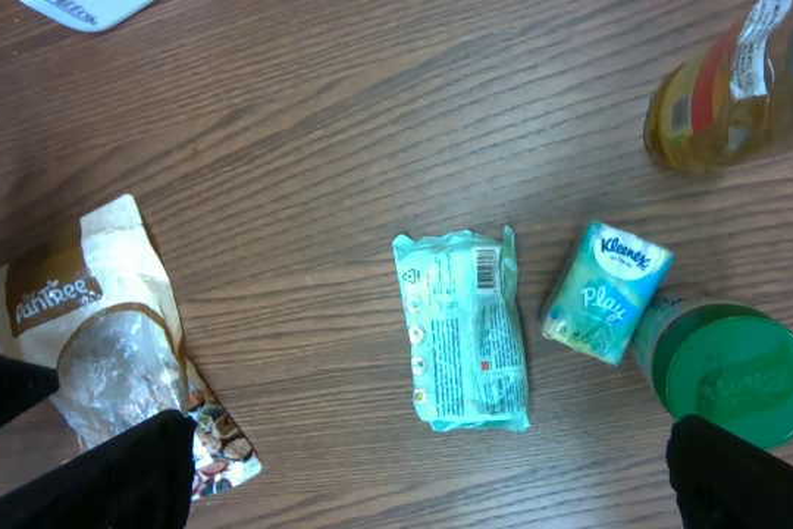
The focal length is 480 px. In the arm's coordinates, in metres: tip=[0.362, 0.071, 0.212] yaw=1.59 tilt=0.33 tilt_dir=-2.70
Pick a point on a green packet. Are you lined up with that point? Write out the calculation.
Green packet: pixel (457, 266)
Where the gripper would land: (489, 279)
Error right in the picture ~ -0.020 m
Error up in the picture ~ 0.007 m
Picture right, in the arm's axes = (cos(yaw), sin(yaw)) = (cos(1.59), sin(1.59)) = (-0.019, 1.000)
Picture up, in the arm's axes = (-sin(yaw), cos(yaw)) = (-1.000, -0.019)
Move = error right * picture right + error up * picture up = -0.020 * (-0.019, 1.000) + 0.007 * (-1.000, -0.019) = (-0.007, -0.020) m
Goal = tip + move = (0.362, 0.071) + (-0.007, -0.020) = (0.355, 0.051) m
Distance to move = sqrt((-0.007)**2 + (-0.020)**2) = 0.021 m
Lined up (within 0.02 m)? 0.021 >= 0.02, so no
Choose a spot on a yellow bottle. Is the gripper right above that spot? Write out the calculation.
Yellow bottle: pixel (787, 74)
Where the gripper would land: (489, 279)
Error right in the picture ~ 0.098 m
Error up in the picture ~ 0.087 m
Picture right, in the arm's axes = (cos(yaw), sin(yaw)) = (cos(1.59), sin(1.59)) = (-0.019, 1.000)
Picture up, in the arm's axes = (-sin(yaw), cos(yaw)) = (-1.000, -0.019)
Move = error right * picture right + error up * picture up = 0.098 * (-0.019, 1.000) + 0.087 * (-1.000, -0.019) = (-0.089, 0.096) m
Goal = tip + move = (0.362, 0.071) + (-0.089, 0.096) = (0.273, 0.167) m
Distance to move = sqrt((-0.089)**2 + 0.096**2) = 0.131 m
Lined up (within 0.02 m)? 0.131 >= 0.02, so no
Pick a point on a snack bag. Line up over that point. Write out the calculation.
Snack bag: pixel (75, 303)
Where the gripper would land: (489, 279)
Error right in the picture ~ -0.321 m
Error up in the picture ~ -0.032 m
Picture right, in the arm's axes = (cos(yaw), sin(yaw)) = (cos(1.59), sin(1.59)) = (-0.019, 1.000)
Picture up, in the arm's axes = (-sin(yaw), cos(yaw)) = (-1.000, -0.019)
Move = error right * picture right + error up * picture up = -0.321 * (-0.019, 1.000) + (-0.032) * (-1.000, -0.019) = (0.038, -0.320) m
Goal = tip + move = (0.362, 0.071) + (0.038, -0.320) = (0.400, -0.249) m
Distance to move = sqrt(0.038**2 + (-0.320)**2) = 0.322 m
Lined up already (within 0.02 m)? 0.322 >= 0.02, so no
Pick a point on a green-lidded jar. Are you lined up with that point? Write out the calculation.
Green-lidded jar: pixel (729, 366)
Where the gripper would land: (489, 279)
Error right in the picture ~ 0.112 m
Error up in the picture ~ -0.026 m
Picture right, in the arm's axes = (cos(yaw), sin(yaw)) = (cos(1.59), sin(1.59)) = (-0.019, 1.000)
Picture up, in the arm's axes = (-sin(yaw), cos(yaw)) = (-1.000, -0.019)
Move = error right * picture right + error up * picture up = 0.112 * (-0.019, 1.000) + (-0.026) * (-1.000, -0.019) = (0.024, 0.112) m
Goal = tip + move = (0.362, 0.071) + (0.024, 0.112) = (0.386, 0.183) m
Distance to move = sqrt(0.024**2 + 0.112**2) = 0.115 m
Lined up (within 0.02 m)? 0.115 >= 0.02, so no
